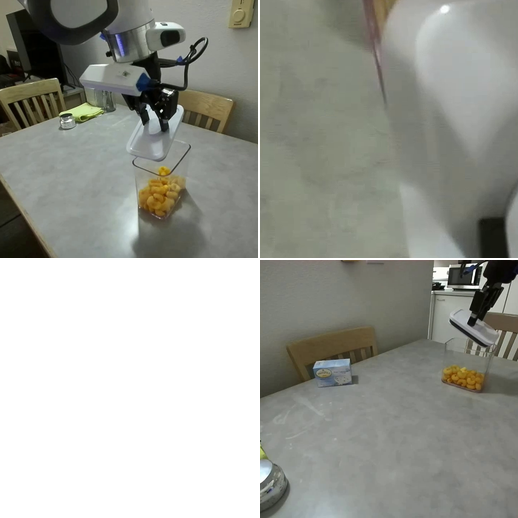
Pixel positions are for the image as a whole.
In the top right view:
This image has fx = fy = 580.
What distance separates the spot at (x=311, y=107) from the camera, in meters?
Approximately 0.434 meters

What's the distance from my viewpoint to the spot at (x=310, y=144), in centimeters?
Approximately 45.1 centimeters

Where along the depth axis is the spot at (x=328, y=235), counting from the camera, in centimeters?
Approximately 49.7 centimeters

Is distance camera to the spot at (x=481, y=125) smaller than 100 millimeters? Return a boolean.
False

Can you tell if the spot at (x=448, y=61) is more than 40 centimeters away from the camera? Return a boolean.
False

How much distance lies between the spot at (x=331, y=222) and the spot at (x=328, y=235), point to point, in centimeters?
Approximately 1.5 centimeters

